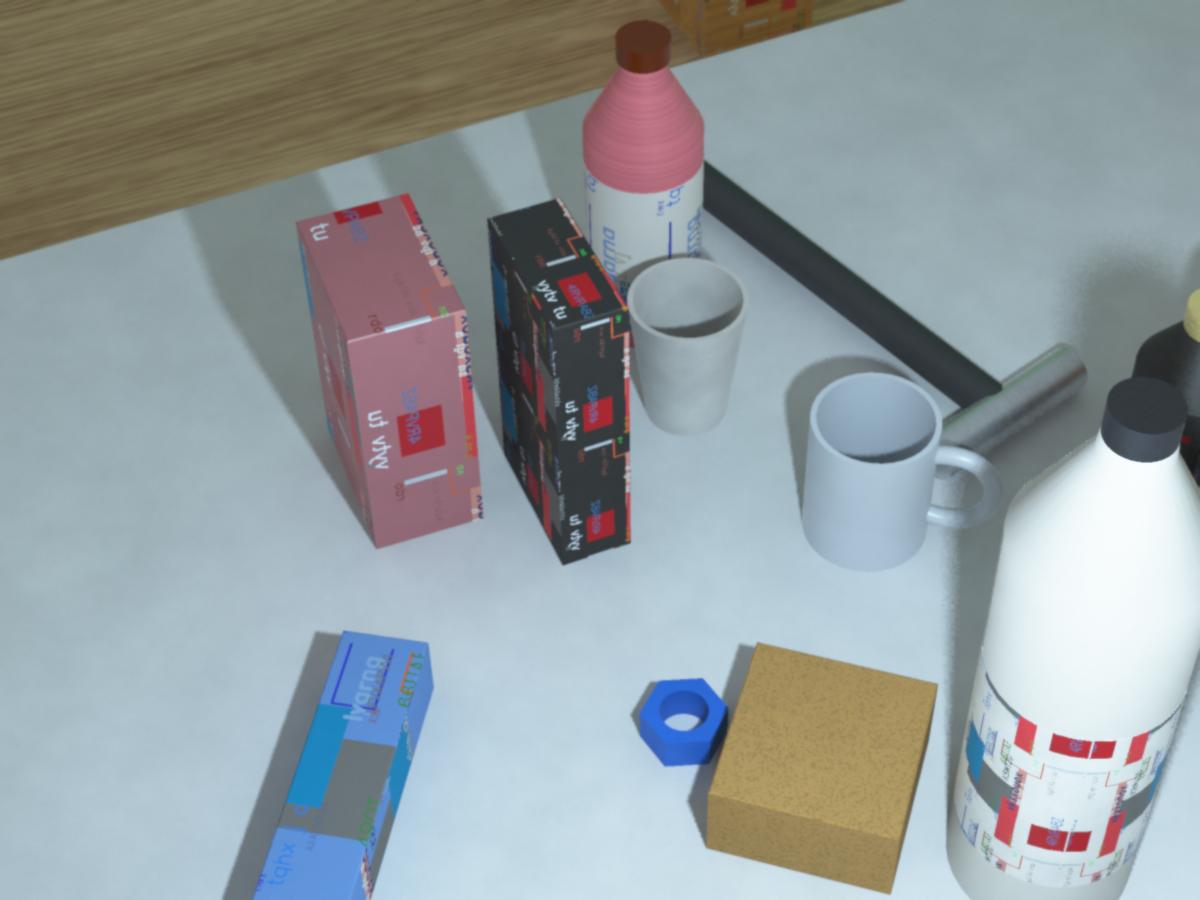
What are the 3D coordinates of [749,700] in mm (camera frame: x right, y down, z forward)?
(72, 121, 1048)

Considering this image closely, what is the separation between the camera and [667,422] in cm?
122.7

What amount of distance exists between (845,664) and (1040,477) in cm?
21.7

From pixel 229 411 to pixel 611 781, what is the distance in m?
0.34

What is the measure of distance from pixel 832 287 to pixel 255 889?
509mm

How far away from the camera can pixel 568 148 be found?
4.613ft

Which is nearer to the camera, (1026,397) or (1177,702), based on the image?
(1177,702)

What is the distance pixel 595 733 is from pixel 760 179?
17.28 inches

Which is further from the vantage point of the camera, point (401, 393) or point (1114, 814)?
point (401, 393)

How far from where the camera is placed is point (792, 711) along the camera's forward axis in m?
1.04

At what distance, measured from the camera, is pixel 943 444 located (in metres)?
1.19

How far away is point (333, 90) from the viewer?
2.54 meters

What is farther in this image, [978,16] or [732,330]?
[978,16]

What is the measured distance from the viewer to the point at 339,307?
1079 mm

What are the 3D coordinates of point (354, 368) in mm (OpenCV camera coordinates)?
(-122, -40, 1076)

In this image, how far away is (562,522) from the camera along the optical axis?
44.99 inches

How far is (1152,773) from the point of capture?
0.94 m
